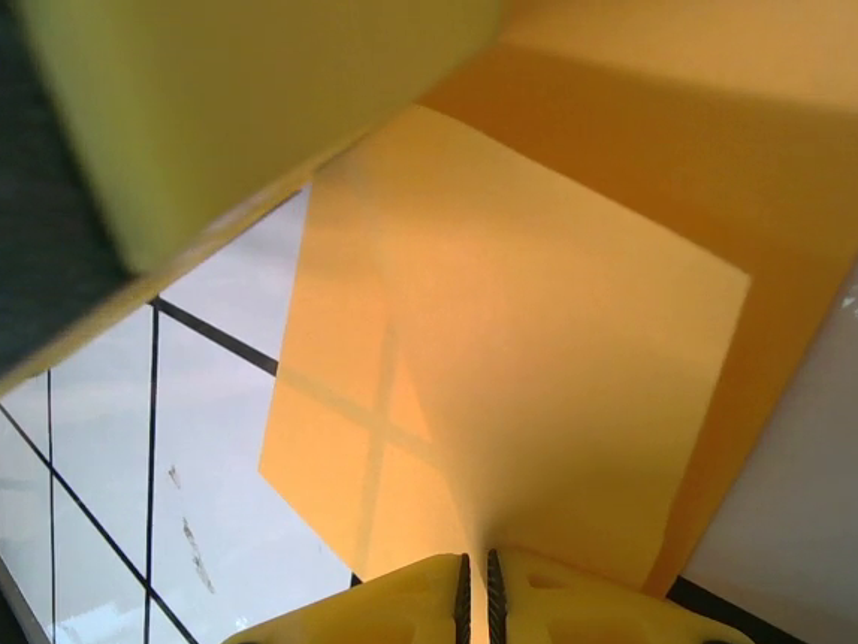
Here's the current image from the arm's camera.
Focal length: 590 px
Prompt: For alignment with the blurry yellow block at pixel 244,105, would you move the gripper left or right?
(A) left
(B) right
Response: (A)

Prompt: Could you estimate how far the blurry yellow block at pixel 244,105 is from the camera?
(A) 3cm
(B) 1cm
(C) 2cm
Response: (A)

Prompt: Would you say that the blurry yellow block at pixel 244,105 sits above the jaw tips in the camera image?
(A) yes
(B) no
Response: (A)

